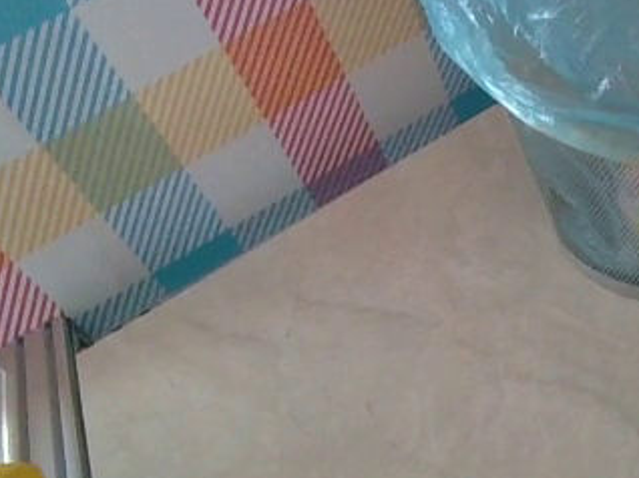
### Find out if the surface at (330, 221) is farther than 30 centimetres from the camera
yes

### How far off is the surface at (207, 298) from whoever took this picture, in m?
0.733 metres

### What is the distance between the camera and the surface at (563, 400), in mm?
507 millimetres

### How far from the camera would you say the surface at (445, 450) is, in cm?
52.2 centimetres

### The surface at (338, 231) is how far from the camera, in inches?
28.3 inches

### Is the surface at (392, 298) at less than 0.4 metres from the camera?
no

